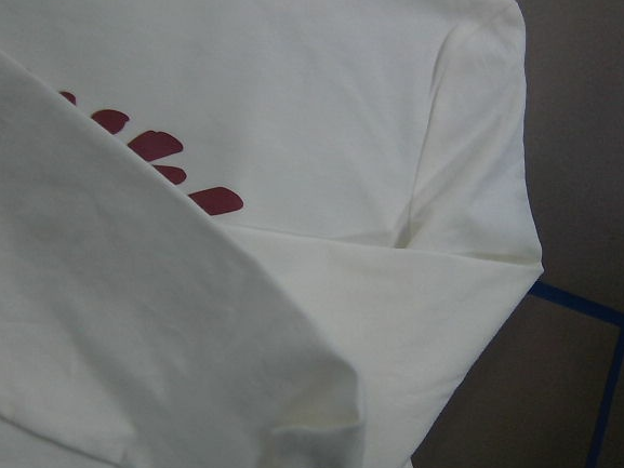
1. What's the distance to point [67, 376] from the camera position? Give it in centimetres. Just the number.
22
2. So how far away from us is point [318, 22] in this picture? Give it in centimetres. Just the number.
27
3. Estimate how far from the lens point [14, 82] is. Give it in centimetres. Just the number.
21
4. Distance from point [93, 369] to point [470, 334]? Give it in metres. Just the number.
0.21
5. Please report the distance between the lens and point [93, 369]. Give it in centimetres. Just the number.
22
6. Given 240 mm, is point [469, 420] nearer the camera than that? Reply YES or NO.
NO.
